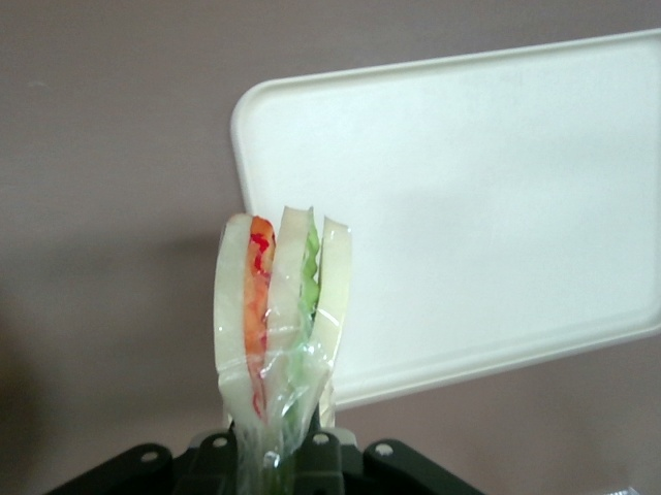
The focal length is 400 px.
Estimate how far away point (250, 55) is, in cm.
29.1
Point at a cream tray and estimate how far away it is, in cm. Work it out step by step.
Pixel: (465, 205)
Edges: (442, 58), (485, 374)
Apparent span = sqrt((485 - 442)**2 + (374 - 58)**2) = 319 px
Real span ~ 27.6 cm
Depth = focal length * real span / apparent span = 400 * 27.6 / 319 = 34.6 cm
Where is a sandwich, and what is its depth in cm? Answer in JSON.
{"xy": [278, 309], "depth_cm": 13.9}
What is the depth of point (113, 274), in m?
0.305
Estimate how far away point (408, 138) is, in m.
0.319
